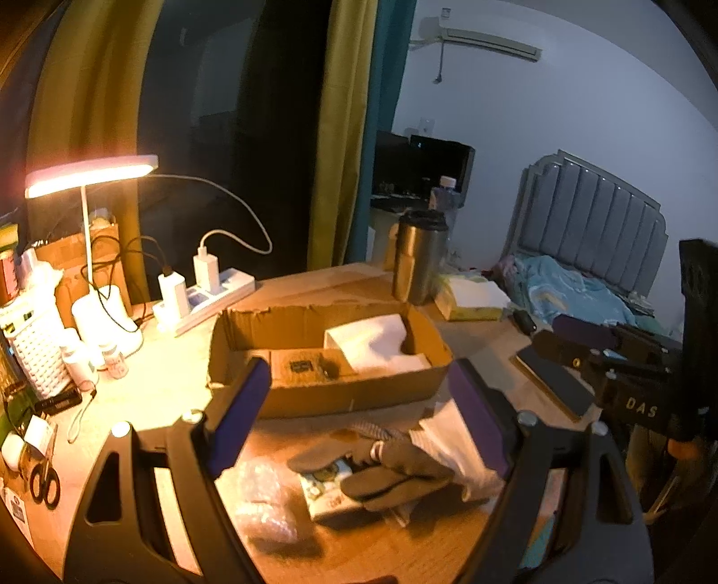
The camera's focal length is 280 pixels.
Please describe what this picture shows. The picture shows a cluttered wooden desk in a bedroom, lit by a lamp, with an open cardboard box, a power strip, a metal tumbler and assorted small items on it, and dark gripper jaws in the foreground.
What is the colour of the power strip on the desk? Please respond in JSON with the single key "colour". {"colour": "white"}
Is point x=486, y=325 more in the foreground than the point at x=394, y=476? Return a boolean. false
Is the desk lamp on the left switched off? No, it is switched on.
